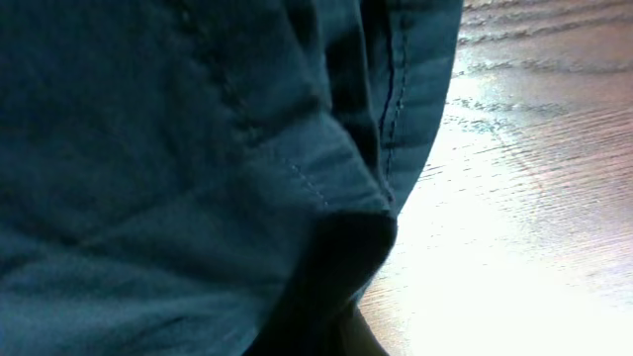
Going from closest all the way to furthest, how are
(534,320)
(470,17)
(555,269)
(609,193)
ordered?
1. (470,17)
2. (609,193)
3. (555,269)
4. (534,320)

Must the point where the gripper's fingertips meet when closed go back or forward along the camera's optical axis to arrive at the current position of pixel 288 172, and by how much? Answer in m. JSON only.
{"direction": "back", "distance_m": 0.022}

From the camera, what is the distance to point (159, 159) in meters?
0.07

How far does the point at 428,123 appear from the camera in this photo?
0.235 feet

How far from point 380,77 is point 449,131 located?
0.03 m

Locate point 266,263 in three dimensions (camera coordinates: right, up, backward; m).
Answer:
(-0.013, -0.025, -0.092)

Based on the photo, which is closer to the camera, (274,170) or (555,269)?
(274,170)

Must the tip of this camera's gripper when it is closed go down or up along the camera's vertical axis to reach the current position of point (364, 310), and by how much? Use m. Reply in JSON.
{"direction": "down", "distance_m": 0.020}

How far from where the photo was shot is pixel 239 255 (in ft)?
0.29

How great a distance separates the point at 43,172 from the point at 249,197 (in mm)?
43

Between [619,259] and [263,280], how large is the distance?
0.16 meters

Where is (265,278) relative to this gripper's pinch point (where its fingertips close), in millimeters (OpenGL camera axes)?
(-14, 5, 0)

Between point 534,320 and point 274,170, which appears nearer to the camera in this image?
point 274,170

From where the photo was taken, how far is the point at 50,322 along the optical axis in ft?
0.32

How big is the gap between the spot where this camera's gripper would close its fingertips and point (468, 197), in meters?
0.06

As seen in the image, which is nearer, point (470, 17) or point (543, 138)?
point (470, 17)

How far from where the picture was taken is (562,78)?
7.4 cm

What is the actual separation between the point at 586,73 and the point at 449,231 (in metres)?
0.06

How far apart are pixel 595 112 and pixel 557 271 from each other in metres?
0.09

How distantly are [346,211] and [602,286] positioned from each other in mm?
159

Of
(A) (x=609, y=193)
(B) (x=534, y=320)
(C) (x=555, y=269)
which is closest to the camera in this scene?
(A) (x=609, y=193)

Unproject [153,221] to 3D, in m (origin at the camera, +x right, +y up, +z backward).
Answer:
(-0.039, -0.011, -0.078)

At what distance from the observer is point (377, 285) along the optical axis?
0.399 feet

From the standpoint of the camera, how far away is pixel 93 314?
0.324ft

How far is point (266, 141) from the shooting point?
67 millimetres

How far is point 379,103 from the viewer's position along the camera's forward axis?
0.218 ft

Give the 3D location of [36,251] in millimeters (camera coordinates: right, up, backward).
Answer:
(-69, -19, -79)
